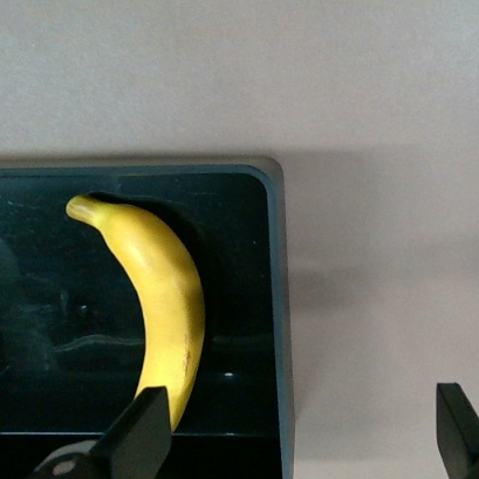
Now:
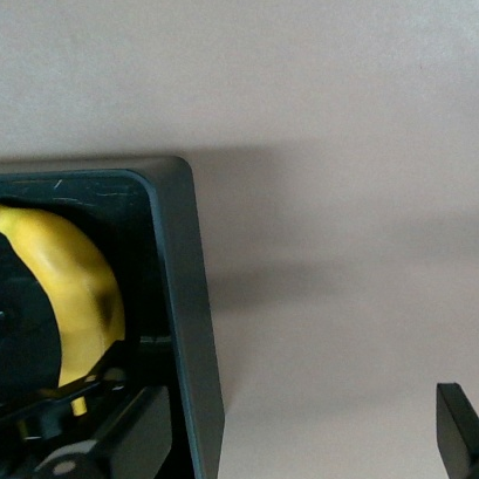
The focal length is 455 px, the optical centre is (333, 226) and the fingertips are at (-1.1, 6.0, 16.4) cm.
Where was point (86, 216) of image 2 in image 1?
[173, 214]
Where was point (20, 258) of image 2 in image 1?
[112, 253]
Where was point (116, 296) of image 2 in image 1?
[200, 296]
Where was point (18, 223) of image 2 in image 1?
[112, 218]
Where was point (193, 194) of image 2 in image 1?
[284, 196]
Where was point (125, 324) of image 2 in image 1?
[205, 324]
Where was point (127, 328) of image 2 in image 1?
[206, 328]
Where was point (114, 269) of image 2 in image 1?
[198, 269]
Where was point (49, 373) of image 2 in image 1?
[128, 369]
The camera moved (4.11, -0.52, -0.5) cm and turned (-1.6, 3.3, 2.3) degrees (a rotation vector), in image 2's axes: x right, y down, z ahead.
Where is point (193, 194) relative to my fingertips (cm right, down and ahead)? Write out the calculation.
In image 1: (284, 196)
Lens distortion: small
With the camera's turn undone = (284, 196) rotated by (1.6, -3.3, -2.3) degrees = (256, 185)
Shift in x = 256 − 193 = 63 px
Pixels from centre = 256 − 333 = -77 px
Depth = (focal length × move right − pixels from centre × move ahead) ÷ shift = (455 × 4.11 − (-77) × (-0.5)) ÷ 63 = (1870.05 − 38.5) ÷ 63 = 1831.55 ÷ 63 = 29.1 cm
Right of the camera = (x − centre x) × depth ÷ focal length = (193 − 333) × 29.1 ÷ 455 = -9.0 cm
Down from the camera = (y − centre y) × depth ÷ focal length = (194 − 226) × 29.1 ÷ 455 = -2.0 cm
From the fingertips = (right, down, depth) − fingertips = (-9.0, -2.0, 29.1) − (-1.1, 6.0, 16.4) = (-7.9, -8.0, 12.7) cm
If I closed now, would that point be between the fingertips? no
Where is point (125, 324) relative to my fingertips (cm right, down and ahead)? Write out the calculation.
In image 1: (205, 324)
Lens distortion: small
With the camera's turn undone = (205, 324) rotated by (1.6, -3.3, -2.3) degrees = (181, 318)
Shift in x = 181 − 125 = 56 px
Pixels from centre = 181 − 333 = -152 px
Depth = (focal length × move right − pixels from centre × move ahead) ÷ shift = (455 × 4.11 − (-152) × (-0.5)) ÷ 56 = (1870.05 − 76) ÷ 56 = 1794.05 ÷ 56 = 32.0 cm
Right of the camera = (x − centre x) × depth ÷ focal length = (125 − 333) × 32.0 ÷ 455 = -14.6 cm
Down from the camera = (y − centre y) × depth ÷ focal length = (324 − 226) × 32.0 ÷ 455 = 6.9 cm
From the fingertips = (right, down, depth) − fingertips = (-14.6, 6.9, 32.0) − (-1.1, 6.0, 16.4) = (-13.5, 0.9, 15.6) cm
If I closed now, would that point be between the fingertips? no
